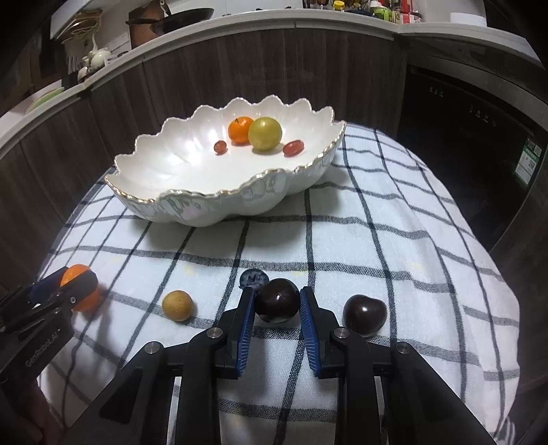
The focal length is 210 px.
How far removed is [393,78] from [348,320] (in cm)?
85.9

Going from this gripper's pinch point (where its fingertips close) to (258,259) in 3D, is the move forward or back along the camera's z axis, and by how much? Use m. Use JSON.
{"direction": "forward", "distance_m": 0.042}

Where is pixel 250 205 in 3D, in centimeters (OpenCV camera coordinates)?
(-2.0, -2.2, 15.5)

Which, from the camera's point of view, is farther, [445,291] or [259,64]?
[259,64]

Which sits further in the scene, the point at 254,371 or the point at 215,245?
the point at 215,245

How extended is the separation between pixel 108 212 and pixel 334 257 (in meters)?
0.31

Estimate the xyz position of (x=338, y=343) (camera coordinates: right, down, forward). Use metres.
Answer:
(0.023, 0.040, 0.069)

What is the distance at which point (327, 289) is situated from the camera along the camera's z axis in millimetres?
146

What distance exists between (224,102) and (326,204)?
2.325 feet

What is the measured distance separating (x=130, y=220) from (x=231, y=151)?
173 mm

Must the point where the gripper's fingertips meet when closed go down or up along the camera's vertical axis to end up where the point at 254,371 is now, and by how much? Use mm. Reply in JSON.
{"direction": "down", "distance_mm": 46}

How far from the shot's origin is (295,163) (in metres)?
0.25

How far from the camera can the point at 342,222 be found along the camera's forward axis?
0.617ft

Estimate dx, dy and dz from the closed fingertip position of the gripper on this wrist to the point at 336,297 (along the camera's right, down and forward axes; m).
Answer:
(0.040, 0.007, 0.011)

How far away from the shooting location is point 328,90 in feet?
2.03

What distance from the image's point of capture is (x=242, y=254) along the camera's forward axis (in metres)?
0.17

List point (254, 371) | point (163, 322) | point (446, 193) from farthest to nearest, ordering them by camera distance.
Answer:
point (446, 193) → point (163, 322) → point (254, 371)

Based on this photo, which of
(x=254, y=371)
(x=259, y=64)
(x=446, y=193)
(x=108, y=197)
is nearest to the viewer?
(x=254, y=371)

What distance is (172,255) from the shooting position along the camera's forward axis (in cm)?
17.9

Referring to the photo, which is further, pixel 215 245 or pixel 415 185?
pixel 415 185

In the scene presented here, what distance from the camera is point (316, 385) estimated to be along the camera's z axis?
0.10 m

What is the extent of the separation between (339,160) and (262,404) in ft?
0.93

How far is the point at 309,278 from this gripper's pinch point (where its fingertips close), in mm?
34

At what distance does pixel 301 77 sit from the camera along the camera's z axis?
591mm

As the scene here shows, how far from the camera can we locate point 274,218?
0.658 ft

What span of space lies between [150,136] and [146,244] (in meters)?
0.19

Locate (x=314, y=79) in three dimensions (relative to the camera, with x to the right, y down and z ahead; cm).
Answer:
(13.3, -55.7, 59.2)
